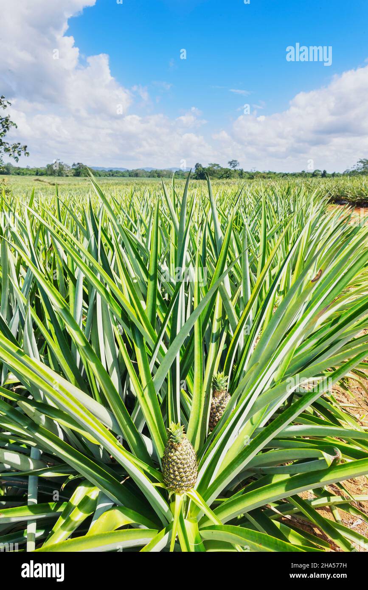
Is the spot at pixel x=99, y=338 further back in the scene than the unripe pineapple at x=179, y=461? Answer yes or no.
yes
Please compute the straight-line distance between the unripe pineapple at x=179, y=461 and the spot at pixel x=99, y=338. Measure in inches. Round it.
19 inches
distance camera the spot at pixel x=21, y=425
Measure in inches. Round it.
41 inches
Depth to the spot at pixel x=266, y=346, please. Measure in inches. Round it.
43 inches
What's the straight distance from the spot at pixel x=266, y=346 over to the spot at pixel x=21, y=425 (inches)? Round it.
29 inches
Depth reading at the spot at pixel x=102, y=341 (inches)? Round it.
49 inches
